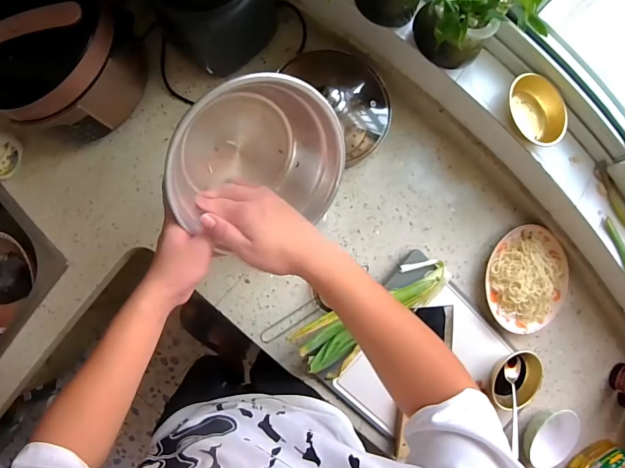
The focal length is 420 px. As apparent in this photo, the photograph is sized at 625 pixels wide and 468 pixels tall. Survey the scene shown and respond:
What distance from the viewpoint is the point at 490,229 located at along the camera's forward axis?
780 mm

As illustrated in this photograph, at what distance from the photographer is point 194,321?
4.970 feet

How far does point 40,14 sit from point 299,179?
46.8cm

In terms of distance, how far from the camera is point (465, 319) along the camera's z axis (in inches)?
29.80

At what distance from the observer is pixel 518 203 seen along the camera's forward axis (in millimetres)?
761

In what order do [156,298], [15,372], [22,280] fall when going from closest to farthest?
[156,298], [15,372], [22,280]

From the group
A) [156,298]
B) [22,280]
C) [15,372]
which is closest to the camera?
[156,298]

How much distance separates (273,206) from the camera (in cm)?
45.5

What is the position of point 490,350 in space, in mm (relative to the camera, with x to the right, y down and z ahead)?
(357, 222, 752)

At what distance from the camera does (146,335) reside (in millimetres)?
424

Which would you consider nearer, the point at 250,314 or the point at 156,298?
the point at 156,298

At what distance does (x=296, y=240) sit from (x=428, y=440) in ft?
0.822

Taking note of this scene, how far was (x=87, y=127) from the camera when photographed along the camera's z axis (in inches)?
25.26

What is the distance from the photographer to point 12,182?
2.425ft

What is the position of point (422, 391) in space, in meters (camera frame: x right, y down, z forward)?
(0.125, 0.166, 0.421)

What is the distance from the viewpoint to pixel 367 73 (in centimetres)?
72.5

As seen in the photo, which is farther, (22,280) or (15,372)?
(22,280)

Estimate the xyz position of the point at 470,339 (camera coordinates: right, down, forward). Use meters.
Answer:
(0.312, 0.199, 0.755)

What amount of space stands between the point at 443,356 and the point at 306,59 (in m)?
0.559

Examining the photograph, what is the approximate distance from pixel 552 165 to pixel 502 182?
0.116 meters

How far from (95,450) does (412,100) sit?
2.398 ft

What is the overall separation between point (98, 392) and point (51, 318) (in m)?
0.453

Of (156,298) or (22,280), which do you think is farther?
(22,280)
